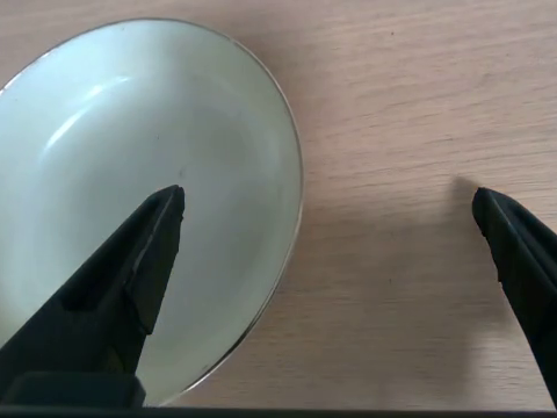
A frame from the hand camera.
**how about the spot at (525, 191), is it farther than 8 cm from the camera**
Yes

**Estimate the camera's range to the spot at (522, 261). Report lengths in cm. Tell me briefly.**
Looking through the camera, the spot at (522, 261) is about 9.3 cm away.

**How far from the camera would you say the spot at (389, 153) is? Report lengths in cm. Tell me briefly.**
The camera is separated from the spot at (389, 153) by 15.4 cm.

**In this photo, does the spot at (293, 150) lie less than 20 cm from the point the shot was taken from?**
Yes

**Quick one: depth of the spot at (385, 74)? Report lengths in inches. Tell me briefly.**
Seen from the camera, the spot at (385, 74) lies at a depth of 6.6 in.

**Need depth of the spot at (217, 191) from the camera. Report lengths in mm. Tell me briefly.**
The depth of the spot at (217, 191) is 167 mm.

